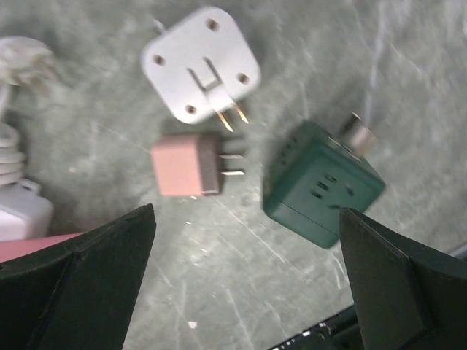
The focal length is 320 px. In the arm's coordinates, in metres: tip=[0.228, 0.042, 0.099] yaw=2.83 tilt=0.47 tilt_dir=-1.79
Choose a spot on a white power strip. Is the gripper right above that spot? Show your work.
White power strip: at (1, 214)
Going straight down, the gripper lands at: (258, 148)
Gap right in the image ≈ -0.184 m
Gap up in the image ≈ -0.040 m
Image right, in the arm's axes = (cos(yaw), sin(yaw)) = (cos(2.83), sin(2.83)) = (-0.952, 0.307)
Image up, in the arm's axes = (-sin(yaw), cos(yaw)) = (-0.307, -0.952)
Move = gap right * image right + gap up * image up = -0.184 * (-0.952, 0.307) + (-0.040) * (-0.307, -0.952) = (0.187, -0.018) m
Target = tip + move = (0.228, 0.042) + (0.187, -0.018) = (0.415, 0.024) m
Distance to move = sqrt(0.187^2 + (-0.018)^2) = 0.188 m
Lined up (within 0.02 m)? 0.188 >= 0.02, so no
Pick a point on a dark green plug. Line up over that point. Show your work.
Dark green plug: at (319, 180)
Going straight down, the gripper lands at: (258, 148)
Gap right in the image ≈ 0.038 m
Gap up in the image ≈ 0.001 m
Image right, in the arm's axes = (cos(yaw), sin(yaw)) = (cos(2.83), sin(2.83)) = (-0.952, 0.307)
Image up, in the arm's axes = (-sin(yaw), cos(yaw)) = (-0.307, -0.952)
Move = gap right * image right + gap up * image up = 0.038 * (-0.952, 0.307) + 0.001 * (-0.307, -0.952) = (-0.036, 0.011) m
Target = tip + move = (0.228, 0.042) + (-0.036, 0.011) = (0.192, 0.053) m
Distance to move = sqrt((-0.036)^2 + 0.011^2) = 0.038 m
Lined up to begin with (within 0.02 m)? 0.038 >= 0.02, so no
